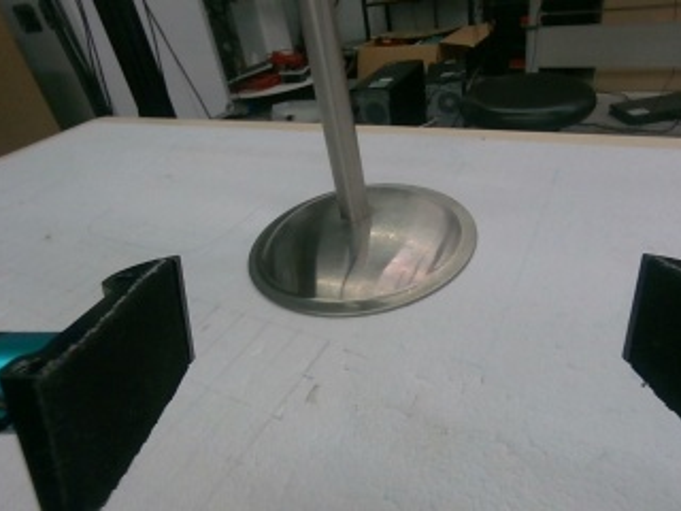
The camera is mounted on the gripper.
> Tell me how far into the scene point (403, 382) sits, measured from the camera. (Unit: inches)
8.0 inches
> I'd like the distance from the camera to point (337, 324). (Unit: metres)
0.242 metres
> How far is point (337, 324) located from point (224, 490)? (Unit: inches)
3.7 inches
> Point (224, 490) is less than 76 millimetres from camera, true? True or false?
False
